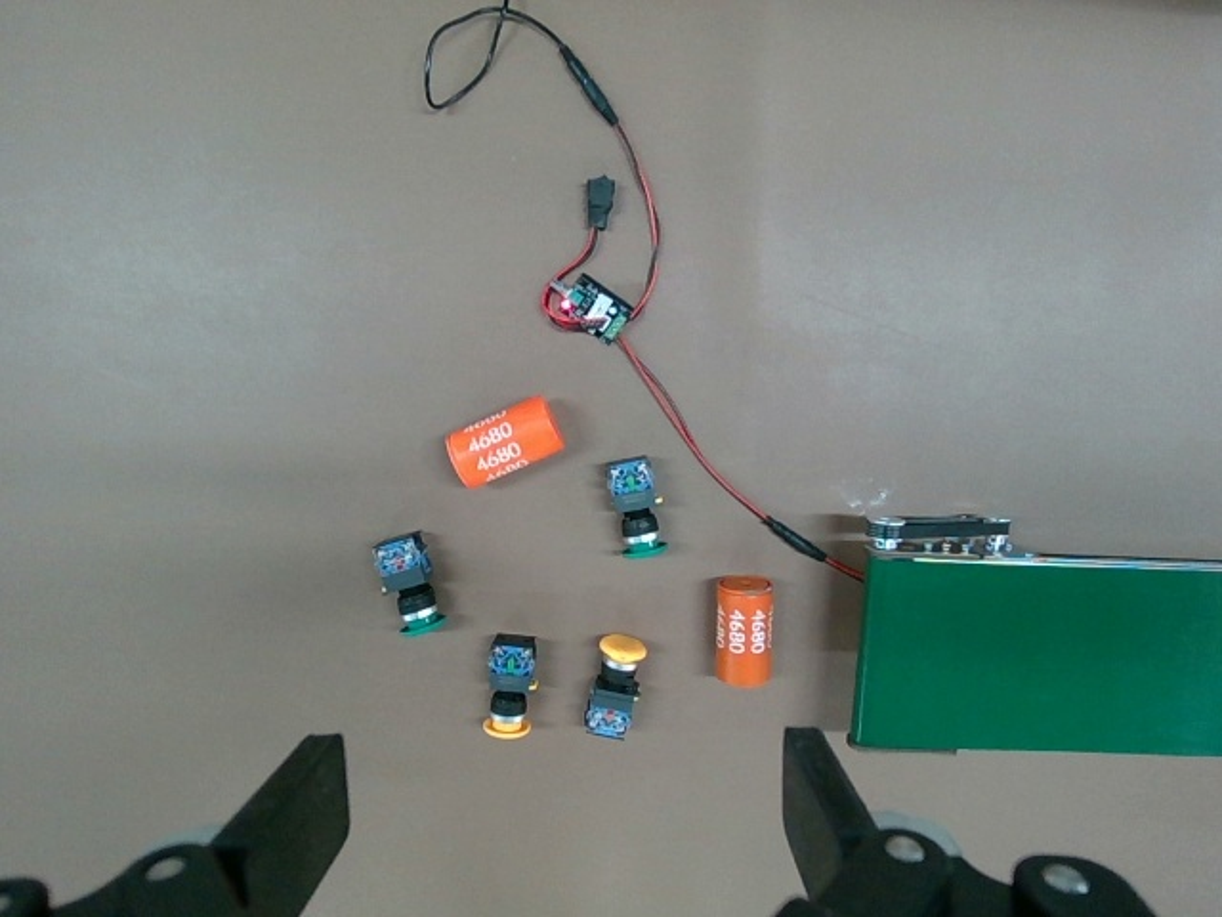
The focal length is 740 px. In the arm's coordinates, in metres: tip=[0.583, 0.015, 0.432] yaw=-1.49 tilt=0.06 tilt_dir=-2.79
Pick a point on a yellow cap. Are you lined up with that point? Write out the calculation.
Yellow cap: pixel (621, 648)
Going straight down, the gripper lands at: (596, 465)
Gap right in the picture ≈ 0.016 m
Gap up in the picture ≈ -0.146 m
Picture right, in the arm's axes = (cos(yaw), sin(yaw)) = (cos(-1.49), sin(-1.49)) = (0.081, -0.997)
Picture up, in the arm's axes = (-sin(yaw), cos(yaw)) = (0.997, 0.081)
Move = gap right × picture right + gap up × picture up = 0.016 × (0.081, -0.997) + (-0.146) × (0.997, 0.081) = (-0.144, -0.028) m
New position = tip + move = (0.583, 0.015) + (-0.144, -0.028) = (0.439, -0.013) m
Length of the move = √((-0.144)² + (-0.028)²) = 0.147 m
Lined up (within 0.02 m)? 0.147 ≥ 0.02, so no
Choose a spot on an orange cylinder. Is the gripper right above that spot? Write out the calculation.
Orange cylinder: pixel (520, 434)
Going straight down, the gripper lands at: (596, 465)
Gap right in the picture ≈ -0.056 m
Gap up in the picture ≈ 0.031 m
Picture right, in the arm's axes = (cos(yaw), sin(yaw)) = (cos(-1.49), sin(-1.49)) = (0.081, -0.997)
Picture up, in the arm's axes = (-sin(yaw), cos(yaw)) = (0.997, 0.081)
Move = gap right × picture right + gap up × picture up = -0.056 × (0.081, -0.997) + 0.031 × (0.997, 0.081) = (0.026, 0.058) m
New position = tip + move = (0.583, 0.015) + (0.026, 0.058) = (0.609, 0.073) m
Length of the move = √(0.026² + 0.058²) = 0.064 m
Lined up (within 0.02 m)? 0.064 ≥ 0.02, so no
